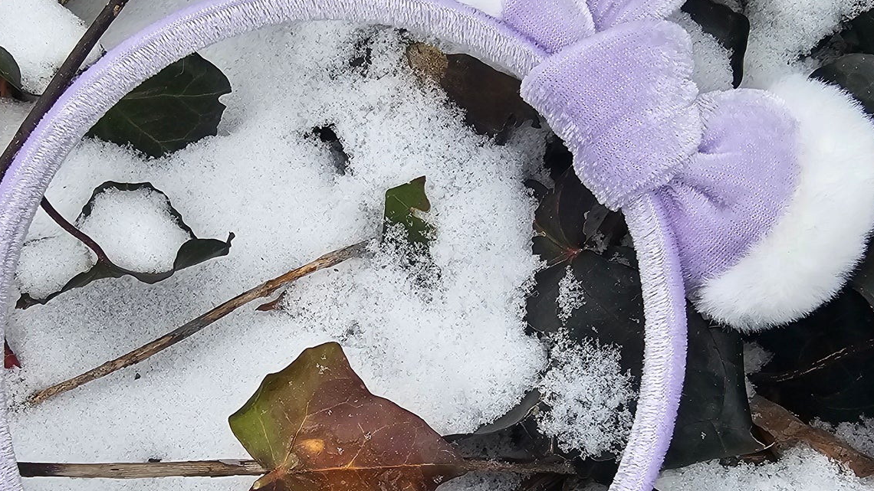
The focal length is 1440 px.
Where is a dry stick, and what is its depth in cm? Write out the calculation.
Pixel: (200, 324)
Endpoints: (31, 404), (366, 240)
Size in pixels = √((366 − 31)² + (404 − 240)²) = 373 px
Real size ≈ 7.3 cm
Distance = focal length × real size / size in pixels = 1440 × 7.3 / 373 = 28.2 cm
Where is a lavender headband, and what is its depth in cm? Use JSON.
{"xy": [625, 140], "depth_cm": 25.1}
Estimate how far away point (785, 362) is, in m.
0.275
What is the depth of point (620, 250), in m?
0.277
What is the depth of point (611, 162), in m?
0.253
